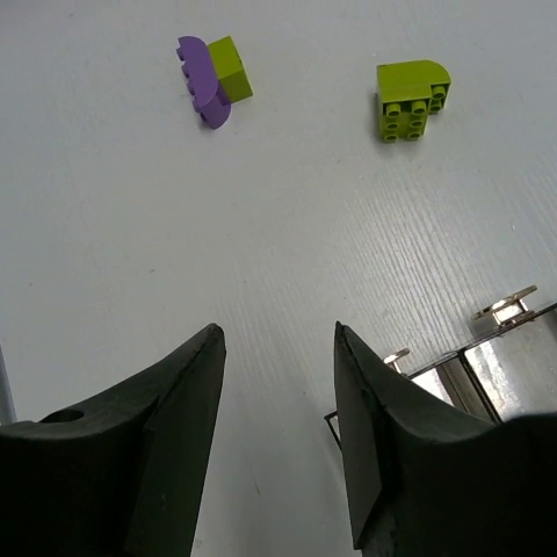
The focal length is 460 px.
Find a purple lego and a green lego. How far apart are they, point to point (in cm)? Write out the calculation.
Purple lego: at (210, 99), depth ~ 32.5 cm
Green lego: at (414, 87), depth ~ 29.0 cm
Gap in the image plane ~ 13.8 cm
Depth gap = 32.5 - 29.0 = 3.5 cm
Total distance = sqrt(gap in the image plane**2 + depth gap**2) = sqrt(13.8**2 + 3.5**2) = 14.2 cm
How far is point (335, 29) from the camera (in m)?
0.354
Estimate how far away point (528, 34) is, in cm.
32.8
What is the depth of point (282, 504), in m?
0.294
